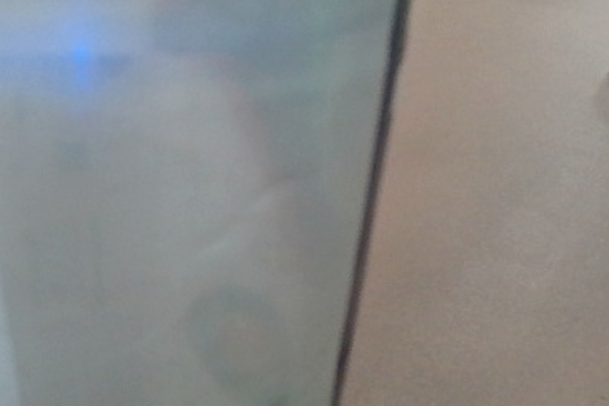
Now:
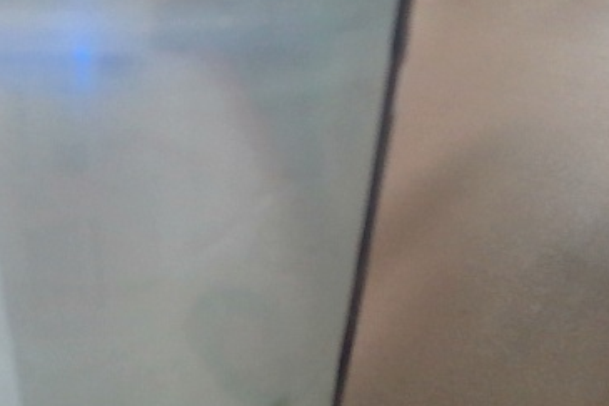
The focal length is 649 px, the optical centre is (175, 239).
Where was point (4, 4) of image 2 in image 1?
moved
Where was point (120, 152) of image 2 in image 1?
moved
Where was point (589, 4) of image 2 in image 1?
out of view
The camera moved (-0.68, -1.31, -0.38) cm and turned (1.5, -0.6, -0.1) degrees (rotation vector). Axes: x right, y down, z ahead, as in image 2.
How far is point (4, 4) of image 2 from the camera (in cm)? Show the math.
Same point in image 1: it moved, so can't triangulate
Depth ≈ 5.7 cm
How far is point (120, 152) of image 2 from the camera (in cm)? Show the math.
Same point in image 1: it moved, so can't triangulate
Depth ≈ 6.3 cm
